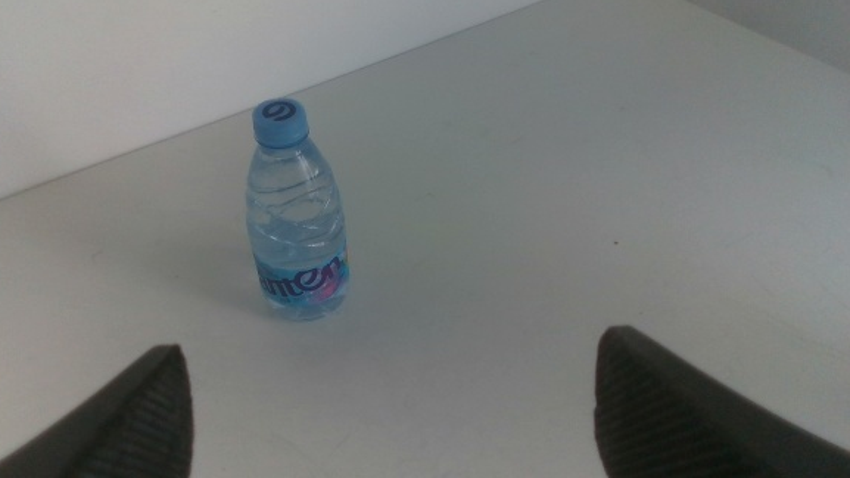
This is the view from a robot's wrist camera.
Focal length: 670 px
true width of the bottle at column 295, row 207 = 0.060 m
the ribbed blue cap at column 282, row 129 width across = 0.031 m
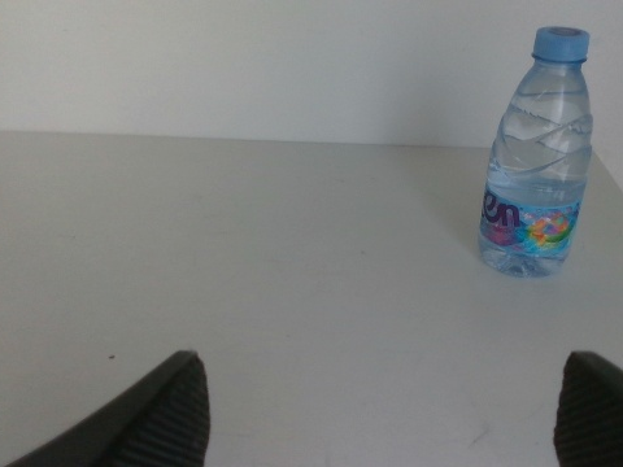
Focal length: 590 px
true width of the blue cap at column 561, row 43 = 0.030 m
